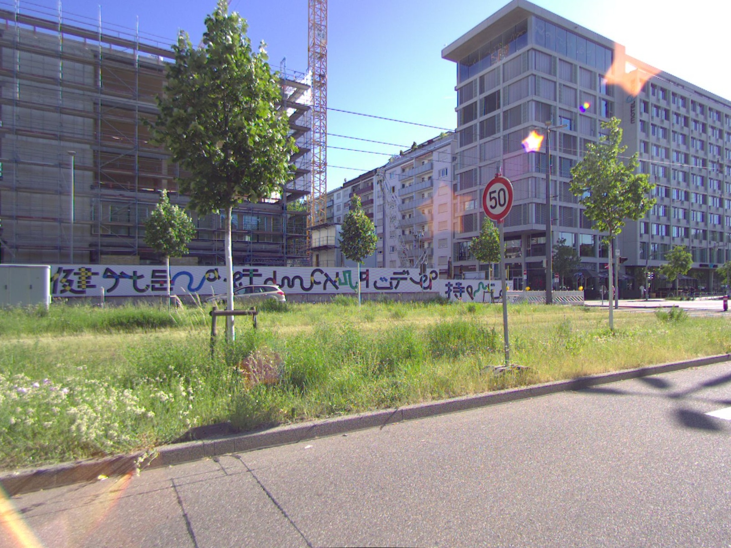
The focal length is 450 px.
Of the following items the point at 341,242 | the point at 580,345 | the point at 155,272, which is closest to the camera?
the point at 580,345

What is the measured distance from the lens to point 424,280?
39.7 meters

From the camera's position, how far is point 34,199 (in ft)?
114

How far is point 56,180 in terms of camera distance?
35498mm

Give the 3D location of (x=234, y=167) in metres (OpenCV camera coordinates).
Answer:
(-2.01, -1.58, 6.97)

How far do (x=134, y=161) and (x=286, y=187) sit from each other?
1276 cm

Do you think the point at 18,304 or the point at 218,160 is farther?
the point at 18,304

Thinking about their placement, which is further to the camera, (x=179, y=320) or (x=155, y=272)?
(x=155, y=272)

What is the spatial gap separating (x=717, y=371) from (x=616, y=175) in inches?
250

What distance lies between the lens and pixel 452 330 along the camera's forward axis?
10.2 metres

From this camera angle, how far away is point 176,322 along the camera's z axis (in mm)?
14893

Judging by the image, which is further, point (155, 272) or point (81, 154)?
point (81, 154)

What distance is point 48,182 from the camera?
35.3 meters

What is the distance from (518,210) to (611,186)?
4696 cm

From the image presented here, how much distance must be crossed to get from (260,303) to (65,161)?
75.6ft

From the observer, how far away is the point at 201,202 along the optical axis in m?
6.88

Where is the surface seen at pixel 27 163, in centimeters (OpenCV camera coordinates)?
(-2556, -800, 3463)

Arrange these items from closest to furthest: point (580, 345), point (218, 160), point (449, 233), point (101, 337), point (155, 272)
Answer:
point (218, 160)
point (580, 345)
point (101, 337)
point (155, 272)
point (449, 233)

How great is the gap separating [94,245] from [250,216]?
1232 centimetres

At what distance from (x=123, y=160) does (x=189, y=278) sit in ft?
51.6

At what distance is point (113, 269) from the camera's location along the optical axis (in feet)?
101

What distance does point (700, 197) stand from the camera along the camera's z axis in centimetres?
7349

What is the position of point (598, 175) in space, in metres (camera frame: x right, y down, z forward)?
(6.61, -2.70, 12.64)
